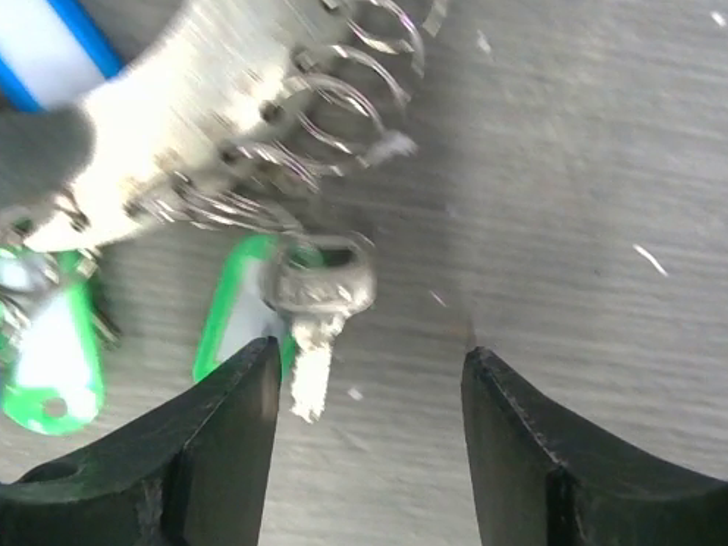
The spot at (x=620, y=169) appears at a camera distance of 5 inches.
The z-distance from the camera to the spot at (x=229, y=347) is 6 inches.
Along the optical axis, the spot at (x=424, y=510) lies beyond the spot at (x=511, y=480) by 3 inches.
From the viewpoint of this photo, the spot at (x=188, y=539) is 3 inches away.
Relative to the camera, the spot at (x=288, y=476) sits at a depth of 7 inches.
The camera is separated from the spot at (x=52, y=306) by 6 inches.
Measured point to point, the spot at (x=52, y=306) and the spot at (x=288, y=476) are 3 inches apart.
